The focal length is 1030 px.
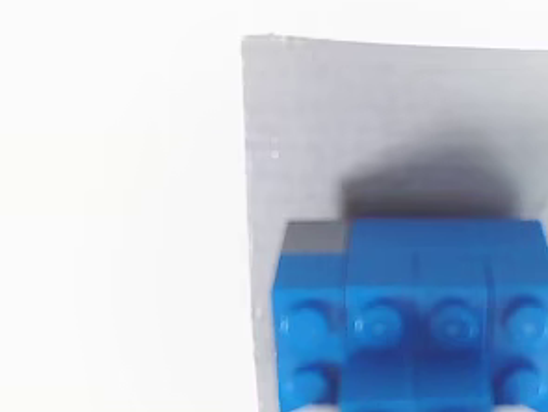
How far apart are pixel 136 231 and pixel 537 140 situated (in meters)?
0.056

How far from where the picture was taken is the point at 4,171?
14.2cm

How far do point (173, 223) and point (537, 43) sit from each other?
54 millimetres

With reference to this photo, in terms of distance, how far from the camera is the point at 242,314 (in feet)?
0.468

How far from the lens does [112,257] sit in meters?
0.143

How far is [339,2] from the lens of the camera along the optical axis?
0.124 metres

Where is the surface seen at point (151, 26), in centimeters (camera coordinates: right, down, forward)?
(-1.6, -2.3, 13.0)

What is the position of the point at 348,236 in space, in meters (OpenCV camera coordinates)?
(0.009, 0.004, 0.127)

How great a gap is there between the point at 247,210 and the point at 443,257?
3.0 cm

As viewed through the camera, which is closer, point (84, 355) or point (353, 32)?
point (353, 32)

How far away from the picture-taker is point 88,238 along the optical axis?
143mm

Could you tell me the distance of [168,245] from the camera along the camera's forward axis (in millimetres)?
141

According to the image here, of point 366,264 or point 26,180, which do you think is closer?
point 366,264

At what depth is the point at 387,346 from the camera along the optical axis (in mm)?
112

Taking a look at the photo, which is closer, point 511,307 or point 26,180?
point 511,307

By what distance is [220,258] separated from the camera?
0.459 feet

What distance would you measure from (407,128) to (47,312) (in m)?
0.061

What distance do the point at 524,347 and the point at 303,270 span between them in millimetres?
27

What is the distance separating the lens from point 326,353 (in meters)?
0.116

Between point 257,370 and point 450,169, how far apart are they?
0.041m

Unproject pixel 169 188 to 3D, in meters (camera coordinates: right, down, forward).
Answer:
(-0.014, -0.002, 0.138)
